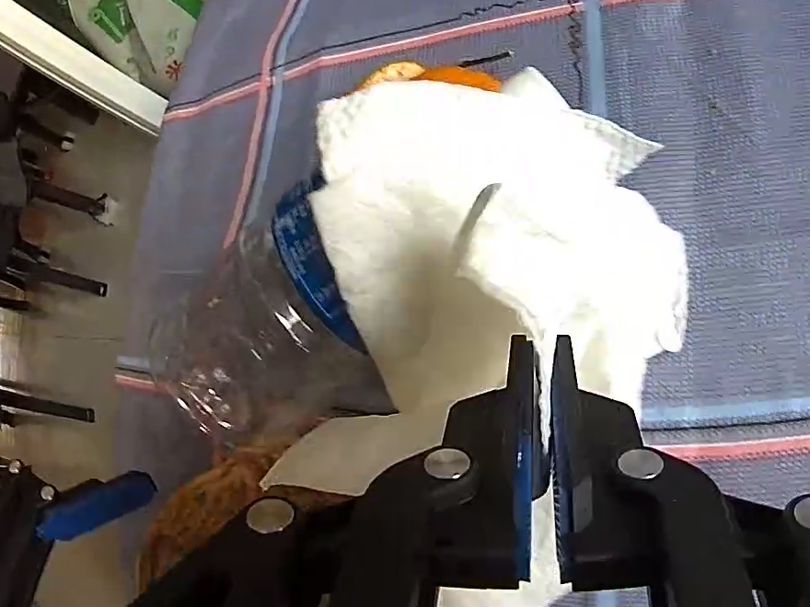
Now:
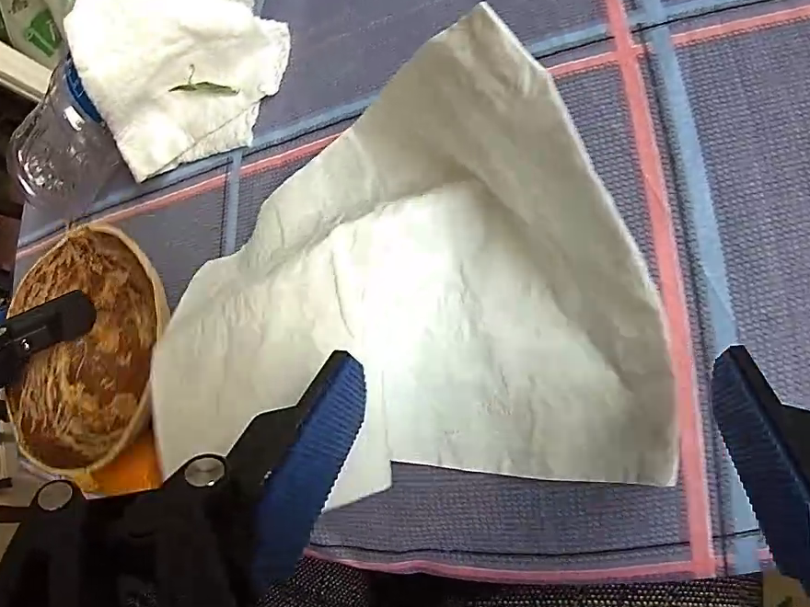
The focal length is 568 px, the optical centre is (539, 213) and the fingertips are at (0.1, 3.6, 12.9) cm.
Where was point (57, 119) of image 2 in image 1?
[245, 302]
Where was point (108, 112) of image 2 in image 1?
[376, 337]
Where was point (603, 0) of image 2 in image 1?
out of view
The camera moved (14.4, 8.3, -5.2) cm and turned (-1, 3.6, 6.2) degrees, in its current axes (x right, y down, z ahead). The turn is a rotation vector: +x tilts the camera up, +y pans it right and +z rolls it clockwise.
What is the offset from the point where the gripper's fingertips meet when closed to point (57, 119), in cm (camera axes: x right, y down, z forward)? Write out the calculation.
Match in image 1: (245, 302)
Lens distortion: too large to triangulate
Depth by eye ≈ 19.5 cm
Right of the camera ≈ -23.0 cm
Down from the camera ≈ -4.5 cm
Offset = (right, down, depth) − fingertips = (-23.0, -4.5, 19.5) − (0.1, 3.6, 12.9) = (-23.1, -8.1, 6.6) cm
Between the fingers? no
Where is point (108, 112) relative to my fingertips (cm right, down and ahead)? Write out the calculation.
Match in image 1: (376, 337)
Lens distortion: too large to triangulate
Depth by eye ≈ 19.5 cm
Right of the camera ≈ -19.1 cm
Down from the camera ≈ -4.5 cm
Offset = (right, down, depth) − fingertips = (-19.1, -4.5, 19.5) − (0.1, 3.6, 12.9) = (-19.2, -8.1, 6.6) cm
Between the fingers? no
